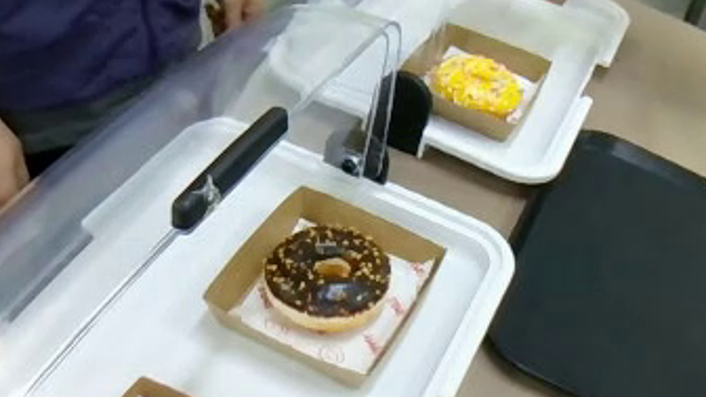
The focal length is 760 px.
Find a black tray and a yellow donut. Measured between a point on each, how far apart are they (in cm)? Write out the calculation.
Black tray: at (644, 305), depth ≈ 62.3 cm
Yellow donut: at (475, 82), depth ≈ 74.2 cm
Offset across the image ≈ 25.8 cm
Depth offset = 74.2 - 62.3 = 11.9 cm
Straight-line distance = √(offset across the image² + depth offset²) = √(25.8² + 11.9²) = 28.4 cm
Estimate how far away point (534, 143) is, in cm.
72.3
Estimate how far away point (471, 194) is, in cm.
68.2
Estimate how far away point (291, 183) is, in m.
0.632
